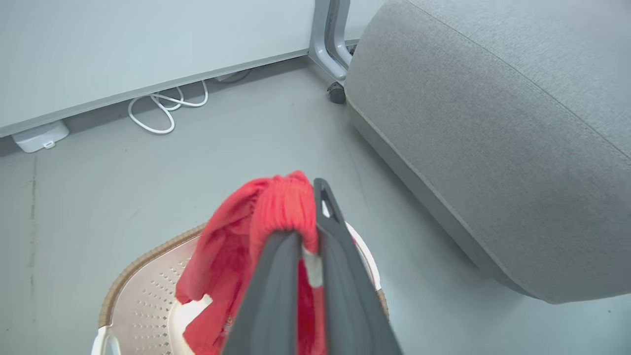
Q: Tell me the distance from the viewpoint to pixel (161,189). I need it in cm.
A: ~49 centimeters
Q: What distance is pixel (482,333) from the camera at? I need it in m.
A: ~0.42 meters
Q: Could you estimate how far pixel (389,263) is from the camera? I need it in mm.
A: ~474 millimeters
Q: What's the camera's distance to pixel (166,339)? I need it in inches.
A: ~13 inches
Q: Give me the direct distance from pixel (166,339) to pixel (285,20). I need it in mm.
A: ~705 millimeters
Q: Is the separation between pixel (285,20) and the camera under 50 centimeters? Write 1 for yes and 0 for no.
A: 0
